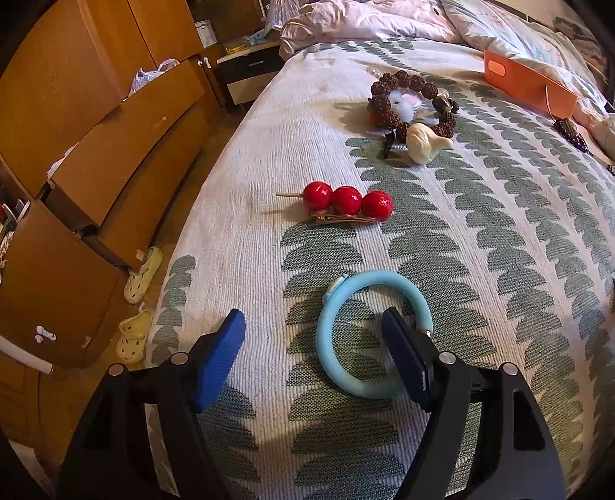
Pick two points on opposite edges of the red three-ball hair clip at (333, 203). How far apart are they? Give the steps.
True size ≈ 2.1 cm
Edges: (331, 223), (336, 188)
Size in pixels = √((336 − 331)² + (223 − 188)²) = 35 px
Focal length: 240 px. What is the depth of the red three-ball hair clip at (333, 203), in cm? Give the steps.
Depth = focal length × true size ÷ size in pixels = 240 × 2.1 ÷ 35 = 14.4 cm
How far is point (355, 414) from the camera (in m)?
0.08
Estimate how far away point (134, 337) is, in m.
0.57
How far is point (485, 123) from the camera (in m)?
0.20
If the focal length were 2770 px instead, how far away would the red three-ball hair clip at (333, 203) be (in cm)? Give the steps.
Depth = focal length × true size ÷ size in pixels = 2770 × 2.1 ÷ 35 = 166.2 cm
